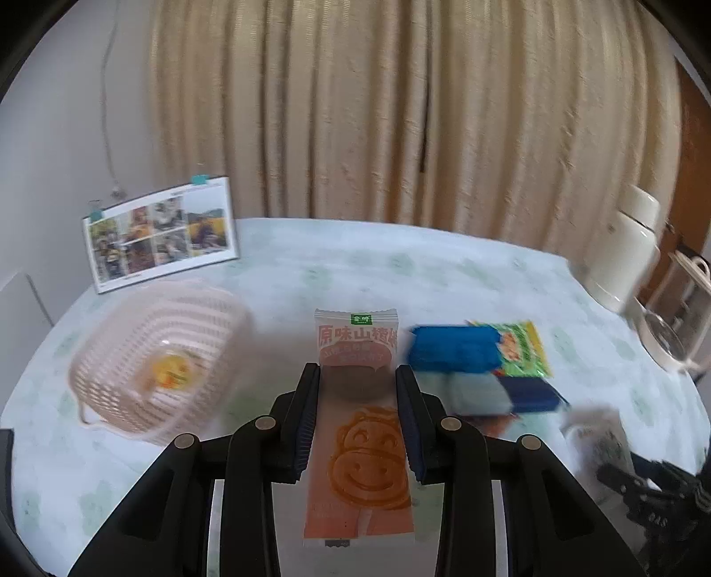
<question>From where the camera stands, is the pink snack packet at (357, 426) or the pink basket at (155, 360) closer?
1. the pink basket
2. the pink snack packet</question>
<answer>2</answer>
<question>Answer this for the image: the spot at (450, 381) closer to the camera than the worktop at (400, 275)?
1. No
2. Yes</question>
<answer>2</answer>
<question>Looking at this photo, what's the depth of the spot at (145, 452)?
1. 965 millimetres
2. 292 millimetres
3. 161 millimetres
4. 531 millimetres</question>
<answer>3</answer>
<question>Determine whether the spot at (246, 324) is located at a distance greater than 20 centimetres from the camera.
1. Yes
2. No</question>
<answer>1</answer>
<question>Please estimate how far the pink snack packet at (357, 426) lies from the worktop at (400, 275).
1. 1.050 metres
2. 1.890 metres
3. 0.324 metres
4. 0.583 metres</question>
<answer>3</answer>
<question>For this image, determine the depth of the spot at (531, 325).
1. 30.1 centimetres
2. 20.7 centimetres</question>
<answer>1</answer>
